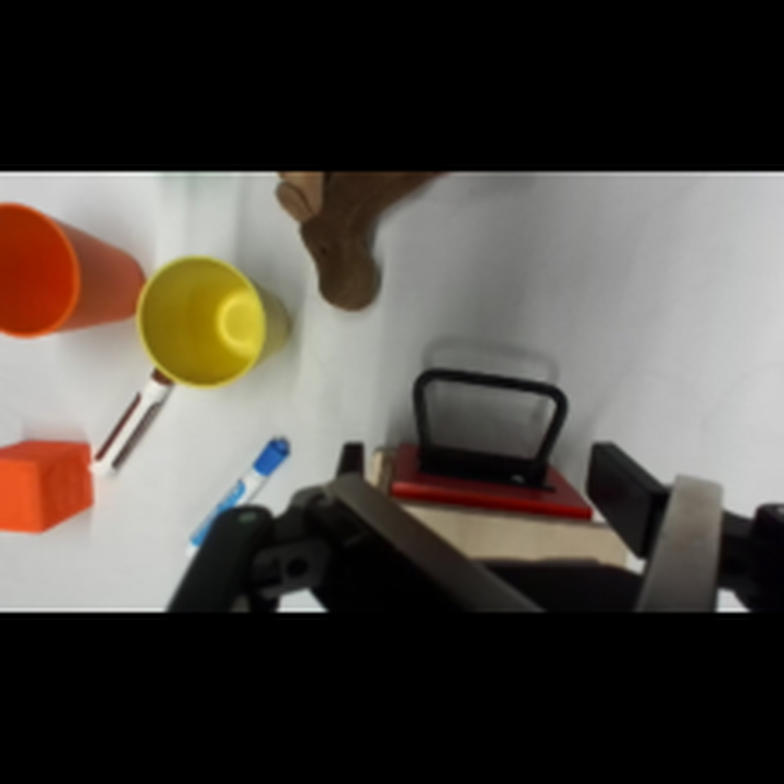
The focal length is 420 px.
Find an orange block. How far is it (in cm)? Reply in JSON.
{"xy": [43, 484], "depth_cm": 31.9}
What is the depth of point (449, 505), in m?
0.255
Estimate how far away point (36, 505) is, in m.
0.316
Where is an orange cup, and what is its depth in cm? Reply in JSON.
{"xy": [54, 274], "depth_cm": 31.4}
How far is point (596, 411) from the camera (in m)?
0.329
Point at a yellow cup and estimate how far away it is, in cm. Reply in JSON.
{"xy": [201, 323], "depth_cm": 31.3}
